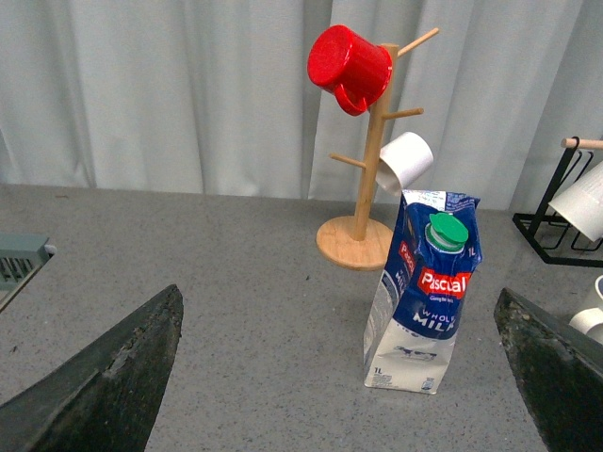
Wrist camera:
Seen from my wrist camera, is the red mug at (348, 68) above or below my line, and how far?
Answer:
up by 2.0 cm
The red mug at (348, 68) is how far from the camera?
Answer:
38.7 cm
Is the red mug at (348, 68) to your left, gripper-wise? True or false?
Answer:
false
